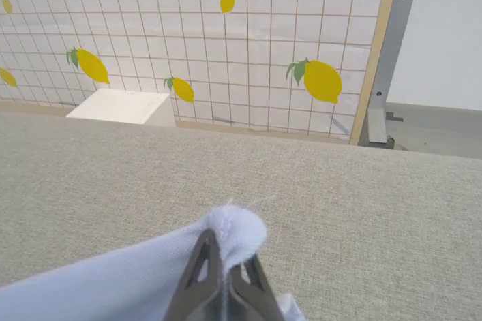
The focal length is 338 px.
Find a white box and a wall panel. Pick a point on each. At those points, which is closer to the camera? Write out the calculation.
White box: at (119, 107), depth: about 81.2 cm
Wall panel: at (211, 40), depth: about 69.4 cm
Depths: 69.4 < 81.2
Closer to the camera: wall panel
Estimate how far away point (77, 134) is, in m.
0.35
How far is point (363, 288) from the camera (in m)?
0.19
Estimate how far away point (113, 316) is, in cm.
13.4
